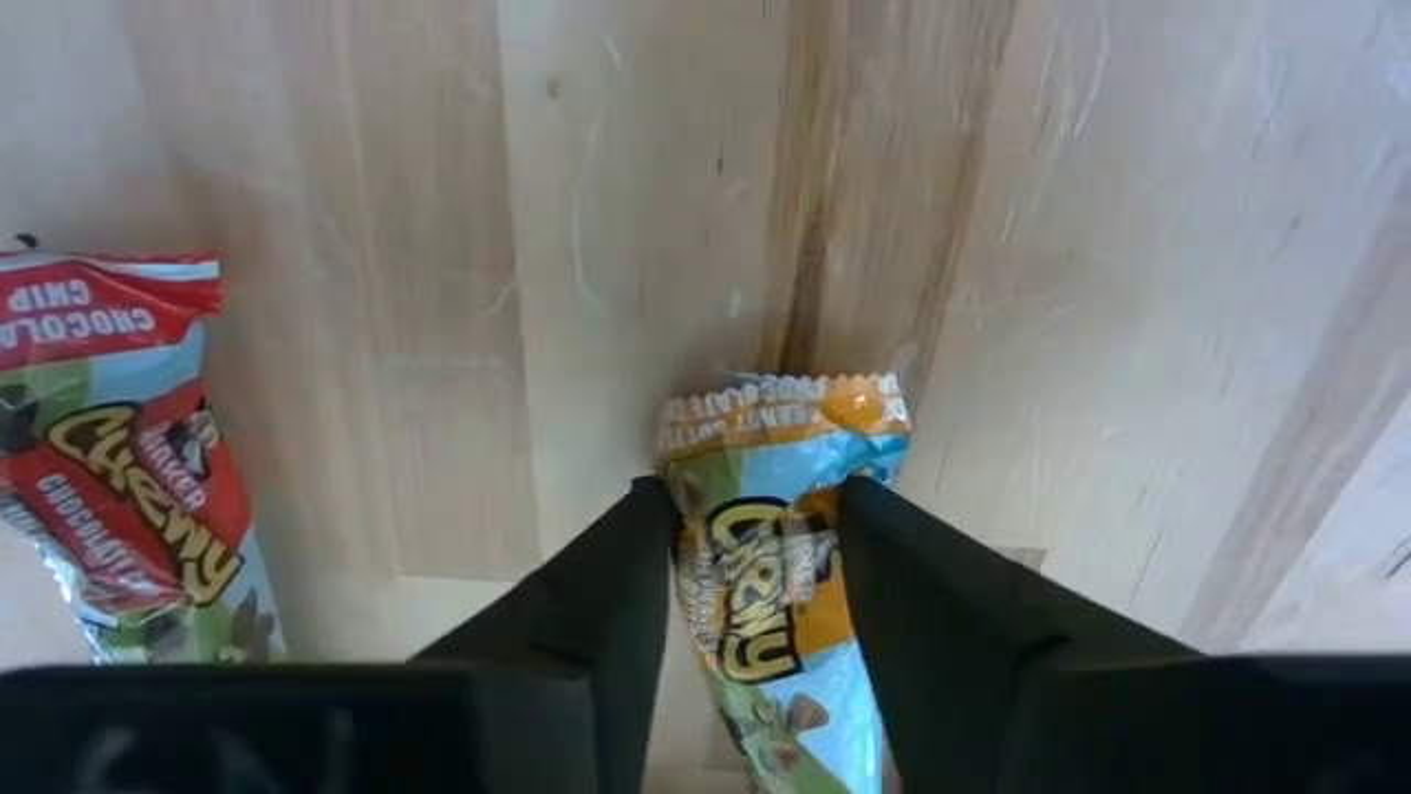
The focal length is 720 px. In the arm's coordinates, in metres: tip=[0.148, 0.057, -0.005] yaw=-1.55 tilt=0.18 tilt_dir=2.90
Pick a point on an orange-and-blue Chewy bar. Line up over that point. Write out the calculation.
Orange-and-blue Chewy bar: at (774, 570)
Where the gripper would land: (772, 517)
Gap right in the picture ~ 0.000 m
Gap up in the picture ~ 0.000 m
Picture right, in the arm's axes = (cos(yaw), sin(yaw)) = (cos(-1.55), sin(-1.55)) = (0.021, -1.000)
Picture up, in the arm's axes = (-sin(yaw), cos(yaw)) = (1.000, 0.021)
Move = gap right * picture right + gap up * picture up = 0.000 * (0.021, -1.000) + 0.000 * (1.000, 0.021) = (0.000, 0.000) m
Goal = tip + move = (0.148, 0.057) + (0.000, 0.000) = (0.148, 0.057) m
Length of the move = sqrt(0.000**2 + 0.000**2) = 0.000 m
Lined up before moving (within 0.02 m)? 0.000 < 0.02, so yes
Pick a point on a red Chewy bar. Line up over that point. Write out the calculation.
Red Chewy bar: at (135, 451)
Where the gripper would land: (772, 517)
Gap right in the picture ~ -0.084 m
Gap up in the picture ~ 0.018 m
Picture right, in the arm's axes = (cos(yaw), sin(yaw)) = (cos(-1.55), sin(-1.55)) = (0.021, -1.000)
Picture up, in the arm's axes = (-sin(yaw), cos(yaw)) = (1.000, 0.021)
Move = gap right * picture right + gap up * picture up = -0.084 * (0.021, -1.000) + 0.018 * (1.000, 0.021) = (0.016, 0.084) m
Goal = tip + move = (0.148, 0.057) + (0.016, 0.084) = (0.164, 0.141) m
Length of the move = sqrt(0.016**2 + 0.084**2) = 0.086 m
Lined up before moving (within 0.02 m)? 0.086 >= 0.02, so no
